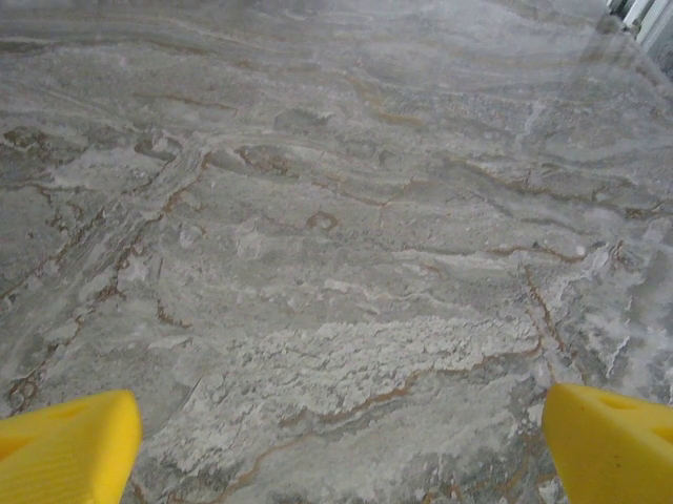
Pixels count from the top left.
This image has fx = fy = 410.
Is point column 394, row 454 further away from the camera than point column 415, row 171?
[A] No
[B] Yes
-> A
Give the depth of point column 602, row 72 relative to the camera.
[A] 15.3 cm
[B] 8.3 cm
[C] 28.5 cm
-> C
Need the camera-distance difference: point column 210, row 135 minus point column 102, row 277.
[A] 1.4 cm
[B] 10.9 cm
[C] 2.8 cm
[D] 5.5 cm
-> D
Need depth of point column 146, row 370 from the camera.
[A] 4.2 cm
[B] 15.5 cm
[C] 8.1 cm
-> B
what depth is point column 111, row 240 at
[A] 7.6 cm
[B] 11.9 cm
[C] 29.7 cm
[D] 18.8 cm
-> D
